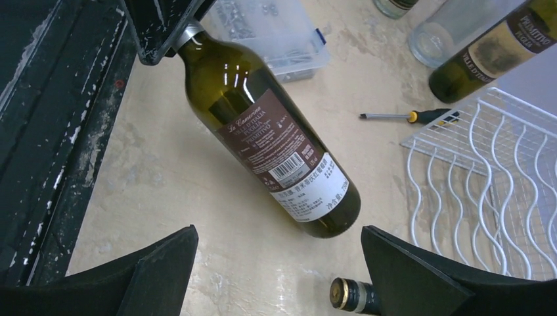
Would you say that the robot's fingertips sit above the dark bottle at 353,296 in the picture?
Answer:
Yes.
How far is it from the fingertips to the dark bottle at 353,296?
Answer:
6.5in.
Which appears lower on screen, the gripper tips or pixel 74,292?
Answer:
Pixel 74,292.
